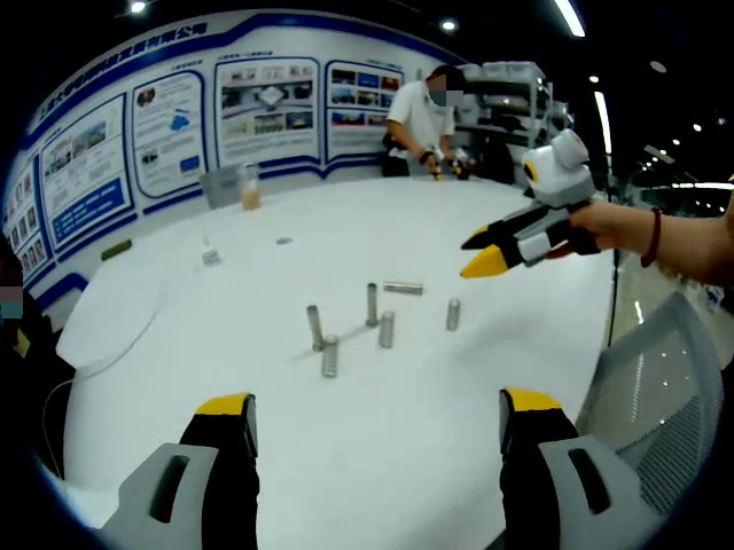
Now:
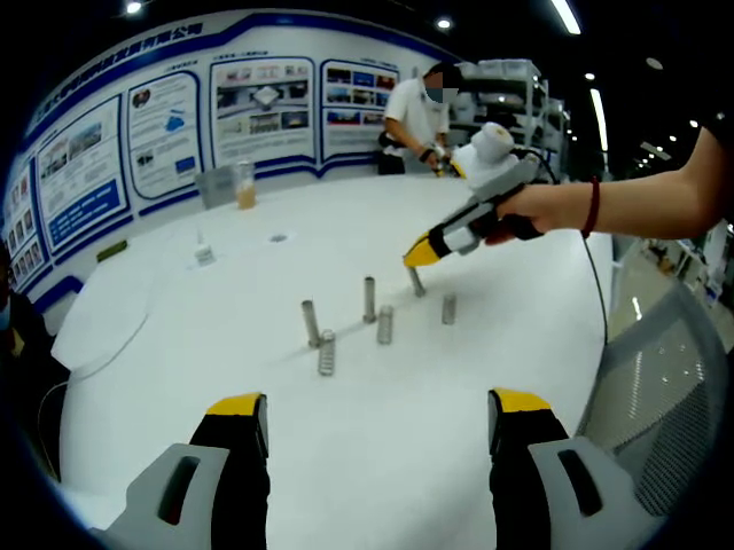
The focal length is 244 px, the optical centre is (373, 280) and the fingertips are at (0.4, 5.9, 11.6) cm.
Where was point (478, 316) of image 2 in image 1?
[482, 323]
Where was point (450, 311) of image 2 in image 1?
[454, 317]
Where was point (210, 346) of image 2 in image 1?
[216, 348]
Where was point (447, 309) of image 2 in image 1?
[452, 316]
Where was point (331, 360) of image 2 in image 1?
[335, 363]
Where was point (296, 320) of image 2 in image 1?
[301, 324]
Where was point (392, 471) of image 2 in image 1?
[393, 471]
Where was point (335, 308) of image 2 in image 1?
[339, 313]
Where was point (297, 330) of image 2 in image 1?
[301, 334]
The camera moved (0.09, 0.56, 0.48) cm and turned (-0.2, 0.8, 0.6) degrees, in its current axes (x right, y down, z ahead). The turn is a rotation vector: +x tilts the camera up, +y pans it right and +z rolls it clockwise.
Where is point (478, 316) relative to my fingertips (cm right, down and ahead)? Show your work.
Match in image 1: (482, 323)
Lens distortion: small
With the camera's turn undone = (482, 323) rotated by (0.2, -0.8, -0.6) degrees = (478, 321)
Shift in y = 321 - 316 = 5 px, too small to triangulate
Estimated depth ≈ 29.6 cm
Right of the camera ≈ 13.9 cm
Down from the camera ≈ 4.7 cm
From the fingertips = (right, down, depth) - fingertips = (13.9, 4.7, 29.6) - (0.4, 5.9, 11.6) = (13.5, -1.2, 18.0) cm
Is that point where the fingertips would close? no
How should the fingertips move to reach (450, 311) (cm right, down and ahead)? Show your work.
Match in image 1: (454, 317)
Lens distortion: small
With the camera's turn undone = (454, 317) rotated by (0.2, -0.8, -0.6) degrees = (451, 315)
Shift in y = 315 - 311 = 4 px, too small to triangulate
Estimated depth ≈ 29.6 cm
Right of the camera ≈ 9.8 cm
Down from the camera ≈ 3.8 cm
From the fingertips = (right, down, depth) - fingertips = (9.8, 3.8, 29.6) - (0.4, 5.9, 11.6) = (9.4, -2.1, 18.0) cm
Is that point where the fingertips would close? no
